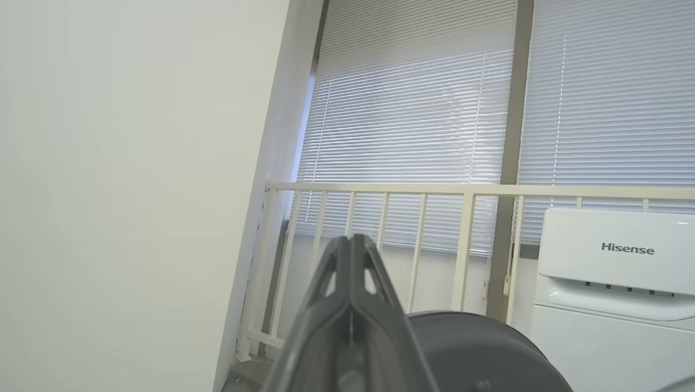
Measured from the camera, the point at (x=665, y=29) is 99.1 cm away.
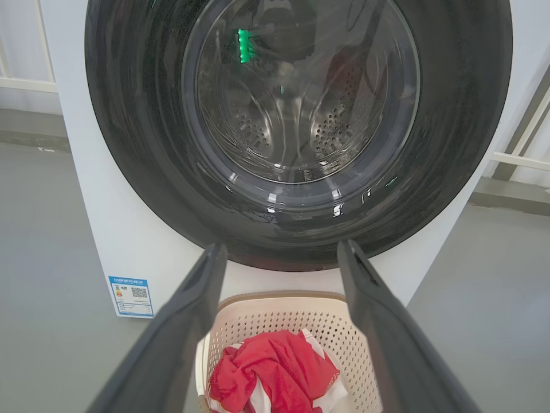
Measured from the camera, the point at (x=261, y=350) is 37.7 cm away.
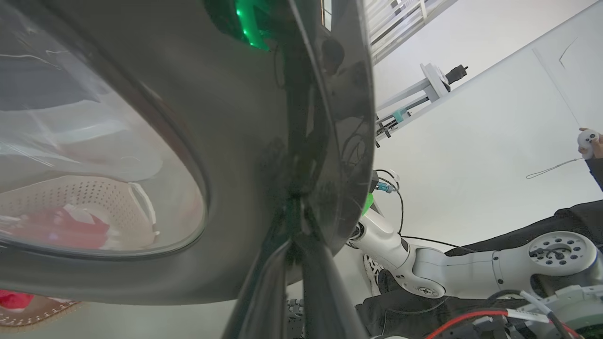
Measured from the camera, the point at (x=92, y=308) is 42.5 cm away.
